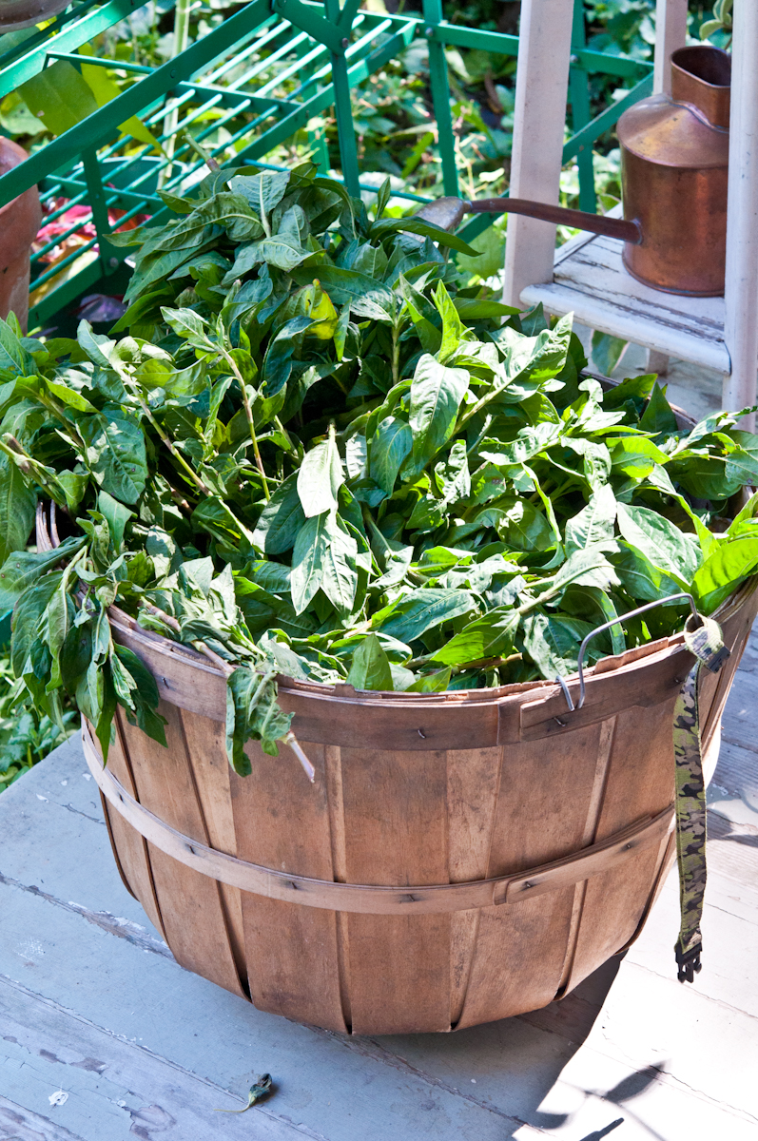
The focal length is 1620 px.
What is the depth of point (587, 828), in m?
1.150
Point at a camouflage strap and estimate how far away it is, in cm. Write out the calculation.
Location: (690, 794)
Edge pixels: (688, 979), (701, 616)
Size in the image = √((701 - 688)² + (979 - 616)²) = 363 px
Physical size ≈ 24.9 cm
Depth = focal length · physical size / size in the image = 1620 · 24.9 / 363 = 111.1 cm
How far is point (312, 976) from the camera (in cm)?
119.8
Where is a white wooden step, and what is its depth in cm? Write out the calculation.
Location: (631, 303)
Edge pixels: (554, 269), (728, 354)
Size in the image = √((728 - 554)² + (354 - 269)²) = 194 px
Physical size ≈ 19.2 cm
Depth = focal length · physical size / size in the image = 1620 · 19.2 / 194 = 160.3 cm
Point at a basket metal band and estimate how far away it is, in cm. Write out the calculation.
Location: (370, 891)
Edge pixels: (101, 791), (667, 837)
Size in the image = √((667 - 101)² + (837 - 791)²) = 568 px
Physical size ≈ 40.5 cm
Depth = focal length · physical size / size in the image = 1620 · 40.5 / 568 = 115.5 cm
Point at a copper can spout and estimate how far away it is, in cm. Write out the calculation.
Location: (532, 209)
Edge pixels: (425, 206), (639, 227)
Size in the image = √((639 - 425)² + (227 - 206)²) = 215 px
Physical size ≈ 20.9 cm
Depth = focal length · physical size / size in the image = 1620 · 20.9 / 215 = 157.5 cm
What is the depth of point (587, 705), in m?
1.080
